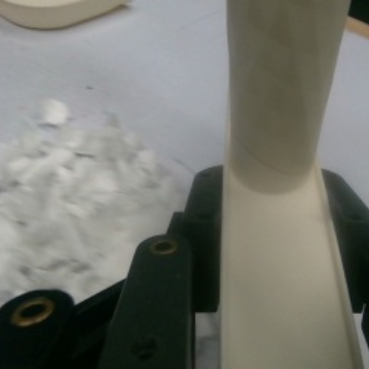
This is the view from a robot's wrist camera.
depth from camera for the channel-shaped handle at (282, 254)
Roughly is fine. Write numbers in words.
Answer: seventy-six millimetres
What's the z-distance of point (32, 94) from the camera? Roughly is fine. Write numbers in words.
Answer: two hundred thirty-two millimetres
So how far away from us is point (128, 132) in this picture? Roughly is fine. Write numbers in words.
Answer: two hundred fifteen millimetres
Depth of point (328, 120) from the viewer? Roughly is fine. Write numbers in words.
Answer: two hundred forty-three millimetres
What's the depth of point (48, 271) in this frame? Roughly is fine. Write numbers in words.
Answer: one hundred fifty-four millimetres
